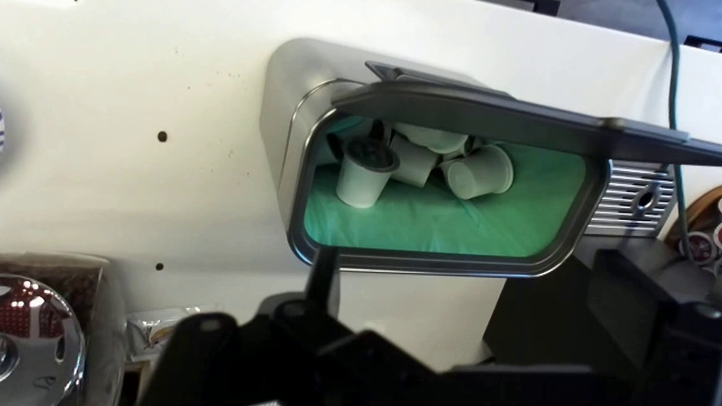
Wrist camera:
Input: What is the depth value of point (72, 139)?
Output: 442 millimetres
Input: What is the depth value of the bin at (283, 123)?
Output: 336 millimetres
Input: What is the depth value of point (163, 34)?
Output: 422 millimetres
